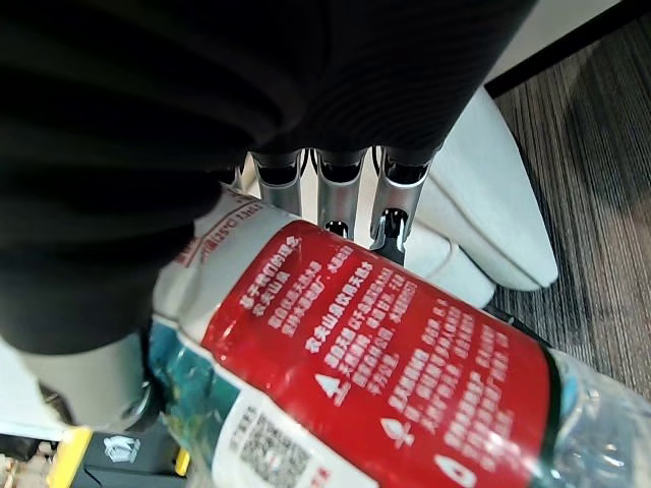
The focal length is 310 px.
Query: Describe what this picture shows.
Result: A robotic hand with black and silver parts is close to the camera with a clear bottle that has a red label with white Chinese text, and white shapes and a dark wood-grain surface are behind it.
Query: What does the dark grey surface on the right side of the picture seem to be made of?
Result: Wood or wood-look material
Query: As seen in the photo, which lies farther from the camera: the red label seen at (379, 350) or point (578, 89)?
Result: Point (578, 89).
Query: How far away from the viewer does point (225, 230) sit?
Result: Approximately 8.5 cm.
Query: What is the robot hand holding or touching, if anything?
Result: A plastic bottle with a red label
